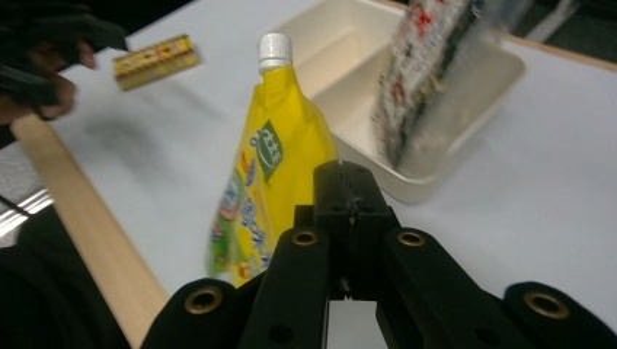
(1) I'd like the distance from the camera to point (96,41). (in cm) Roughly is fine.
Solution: 32 cm
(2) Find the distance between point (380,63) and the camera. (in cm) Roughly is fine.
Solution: 35 cm
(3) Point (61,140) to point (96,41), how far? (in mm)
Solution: 210 mm
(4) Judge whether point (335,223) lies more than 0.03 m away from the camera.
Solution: Yes
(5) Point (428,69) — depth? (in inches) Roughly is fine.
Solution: 9 in
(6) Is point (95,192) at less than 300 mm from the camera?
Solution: No
